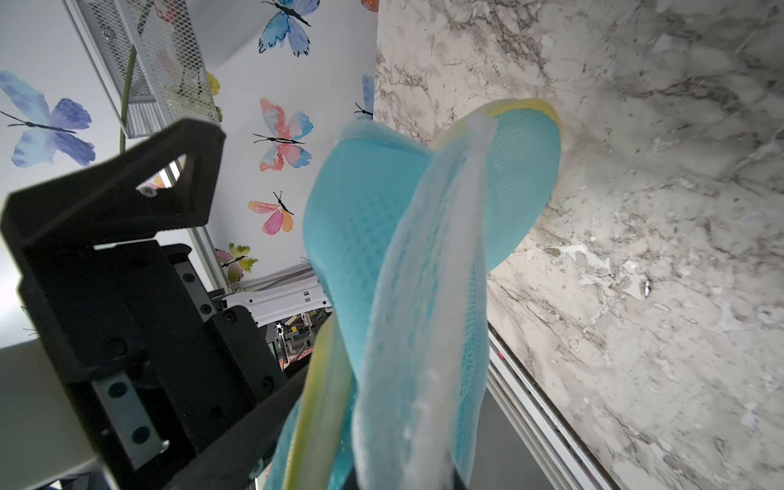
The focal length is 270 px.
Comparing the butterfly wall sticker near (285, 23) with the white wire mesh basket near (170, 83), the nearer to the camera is the white wire mesh basket.
